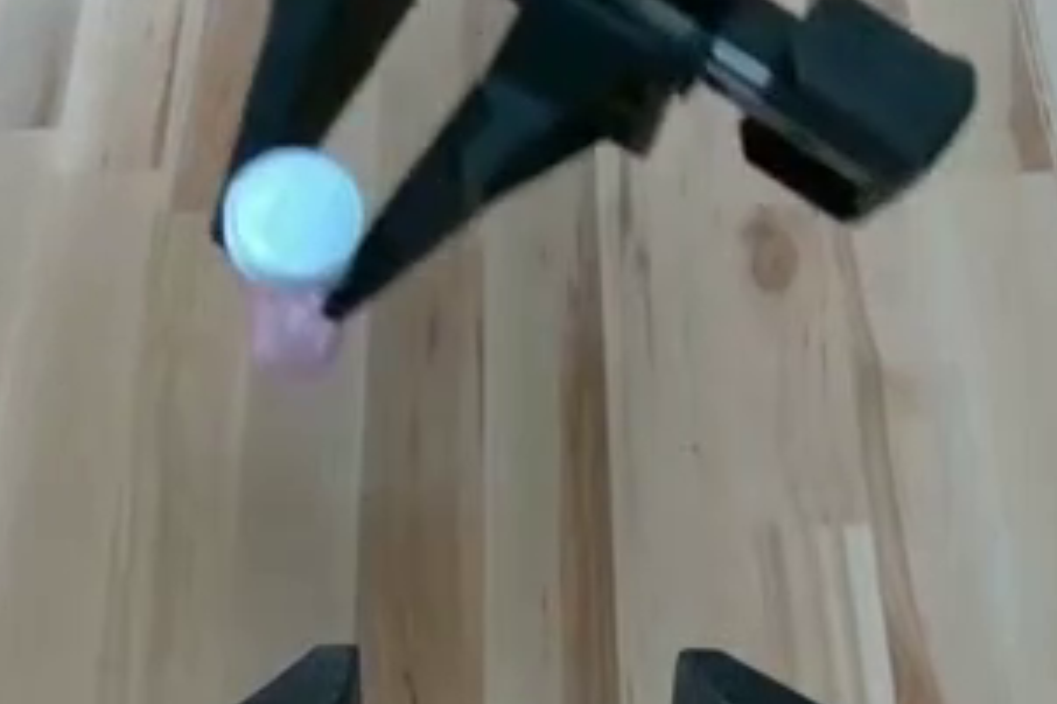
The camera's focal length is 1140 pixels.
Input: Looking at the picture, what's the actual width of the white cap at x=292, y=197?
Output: 2.7 cm
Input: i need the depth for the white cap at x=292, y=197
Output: 21.5 cm
